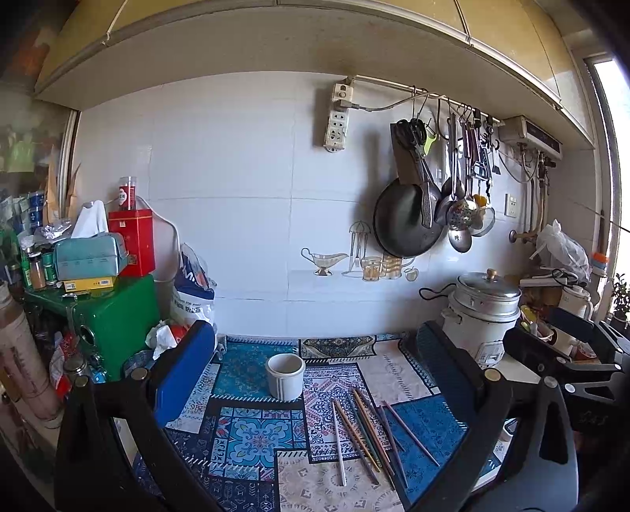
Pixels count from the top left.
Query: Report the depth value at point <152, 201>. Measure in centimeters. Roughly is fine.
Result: 60 centimeters from the camera.
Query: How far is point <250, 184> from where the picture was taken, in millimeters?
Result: About 623 millimeters from the camera.
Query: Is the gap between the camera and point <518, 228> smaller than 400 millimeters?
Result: no
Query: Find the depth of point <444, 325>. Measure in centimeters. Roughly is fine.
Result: The camera is 68 centimeters from point <444, 325>.
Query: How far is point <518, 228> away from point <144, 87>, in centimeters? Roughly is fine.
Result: Estimated: 149 centimeters.
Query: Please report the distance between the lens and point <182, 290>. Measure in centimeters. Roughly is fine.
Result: It's about 54 centimeters away.
